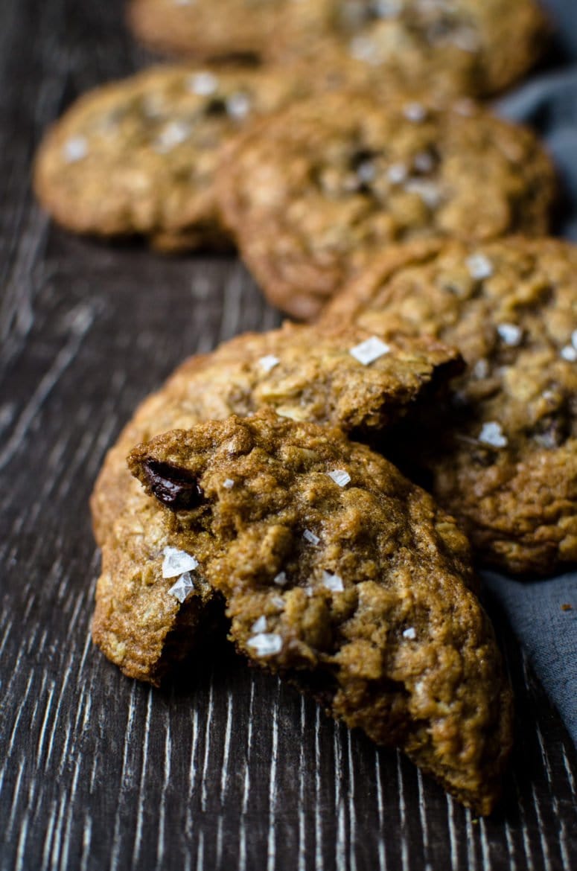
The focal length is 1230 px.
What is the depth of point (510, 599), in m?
0.230
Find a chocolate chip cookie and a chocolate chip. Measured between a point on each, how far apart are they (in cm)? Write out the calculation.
Chocolate chip cookie: pixel (342, 587), depth ≈ 20.0 cm
Chocolate chip: pixel (173, 485), depth ≈ 20.3 cm
Difference in the image plane ≈ 3.2 cm
Depth difference = 20.3 − 20.0 = 0.3 cm
Total distance = √(difference in the image plane² + depth difference²) = √(3.2² + 0.3²) = 3.2 cm
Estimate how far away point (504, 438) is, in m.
0.233
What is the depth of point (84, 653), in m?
0.226
